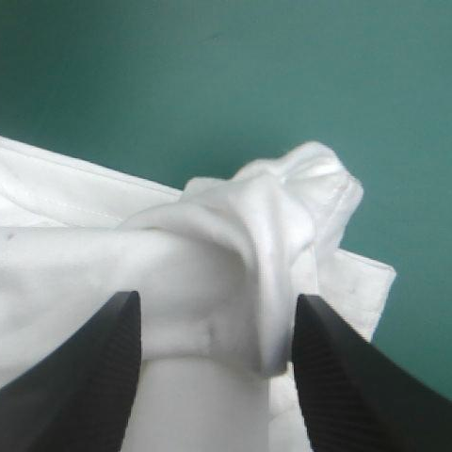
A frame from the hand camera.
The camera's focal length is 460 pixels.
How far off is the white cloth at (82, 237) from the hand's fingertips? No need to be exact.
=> 5 centimetres
